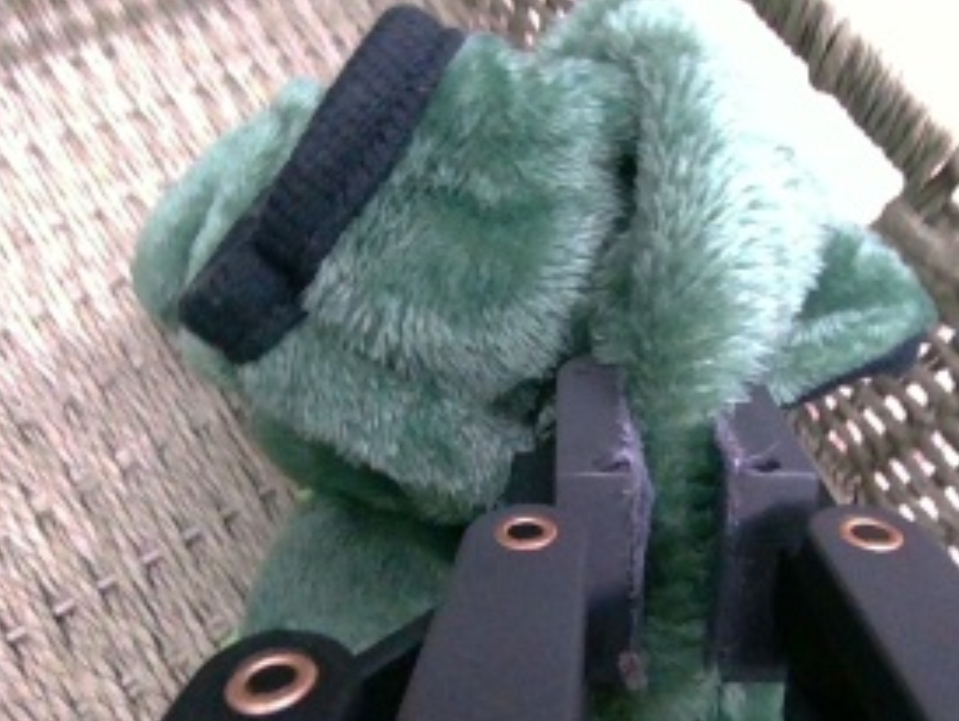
Check the length of the dark knitted cuff at (243, 313). A rough figure will do. 6 cm
How far is the dark knitted cuff at (243, 313) to the green plush toy at (484, 215)? A rough figure will do. 4 cm
Depth of the dark knitted cuff at (243, 313) from the viewer? A rough figure will do. 11 cm
